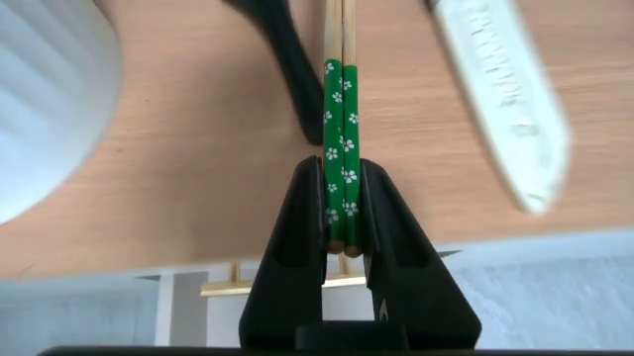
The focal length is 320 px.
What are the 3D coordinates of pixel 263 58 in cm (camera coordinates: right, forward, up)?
(-3.3, 20.2, 7.2)

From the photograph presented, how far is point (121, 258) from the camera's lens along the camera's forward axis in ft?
0.51

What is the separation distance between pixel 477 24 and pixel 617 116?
9.5 centimetres

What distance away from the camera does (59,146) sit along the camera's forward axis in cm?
16.1

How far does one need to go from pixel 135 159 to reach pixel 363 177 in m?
0.13

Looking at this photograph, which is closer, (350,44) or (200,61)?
(350,44)

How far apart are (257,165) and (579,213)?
6.60 inches

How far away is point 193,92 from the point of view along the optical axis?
0.634ft

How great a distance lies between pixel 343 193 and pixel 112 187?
12.8cm

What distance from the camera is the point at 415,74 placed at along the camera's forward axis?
7.72 inches

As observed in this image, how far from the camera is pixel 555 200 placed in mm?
167

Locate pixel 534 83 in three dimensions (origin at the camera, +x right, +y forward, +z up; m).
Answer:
(0.125, 0.187, 0.053)

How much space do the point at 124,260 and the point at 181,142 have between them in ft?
0.22

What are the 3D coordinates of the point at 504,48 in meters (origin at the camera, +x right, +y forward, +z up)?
(0.112, 0.194, 0.076)

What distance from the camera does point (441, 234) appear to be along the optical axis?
0.530 feet

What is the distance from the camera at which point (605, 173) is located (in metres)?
0.17

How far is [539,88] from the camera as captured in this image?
0.609 ft

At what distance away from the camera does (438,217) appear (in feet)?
0.54

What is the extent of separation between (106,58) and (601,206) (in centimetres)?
28.2
